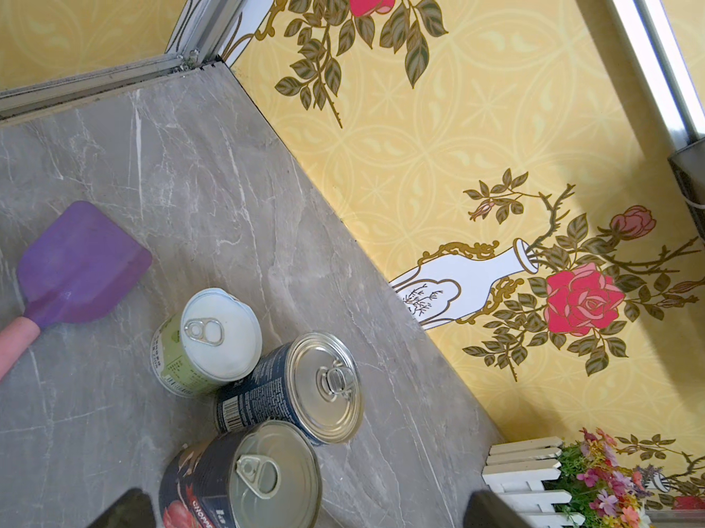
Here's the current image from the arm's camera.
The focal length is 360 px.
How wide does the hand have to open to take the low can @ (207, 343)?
About 2.7 inches
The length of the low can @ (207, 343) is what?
About 3.8 inches
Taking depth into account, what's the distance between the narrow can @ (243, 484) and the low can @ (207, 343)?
About 4.3 inches
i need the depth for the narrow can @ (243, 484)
About 8.4 inches
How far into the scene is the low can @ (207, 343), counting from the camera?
About 11.2 inches
